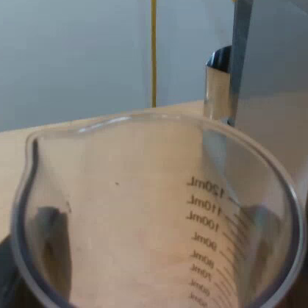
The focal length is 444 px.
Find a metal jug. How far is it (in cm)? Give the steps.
Pixel: (217, 87)
Edge pixels: (217, 119), (219, 48)
Size in pixels = √((219 - 217)² + (119 - 48)²) = 71 px
Physical size ≈ 7.6 cm
Distance = focal length · physical size / size in pixels = 444 · 7.6 / 71 = 47.5 cm
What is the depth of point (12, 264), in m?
0.087
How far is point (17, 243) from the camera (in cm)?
9.4
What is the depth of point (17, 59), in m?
0.886
